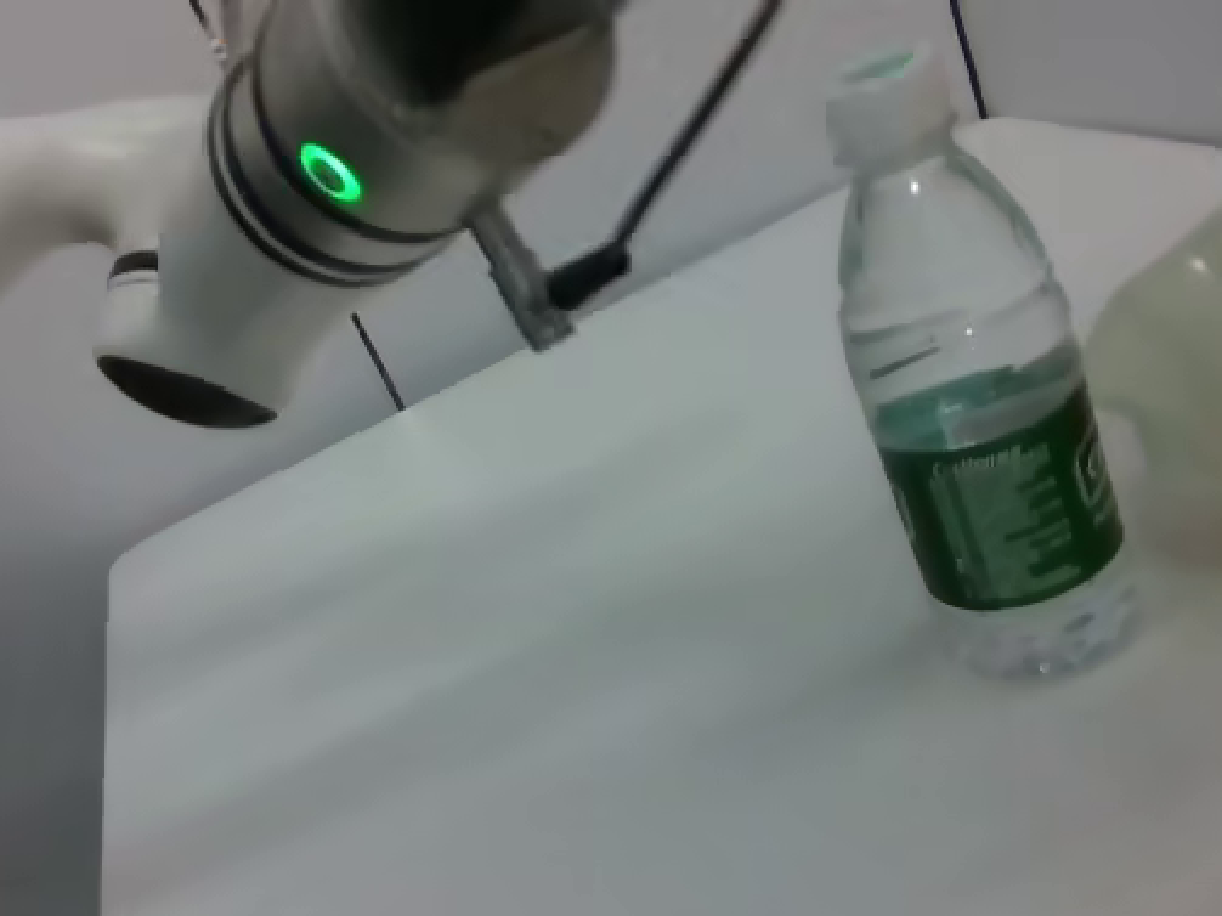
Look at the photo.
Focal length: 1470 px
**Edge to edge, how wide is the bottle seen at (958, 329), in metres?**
0.057 m

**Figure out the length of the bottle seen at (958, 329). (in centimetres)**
17.9 cm

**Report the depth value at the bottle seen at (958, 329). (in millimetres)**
386 mm

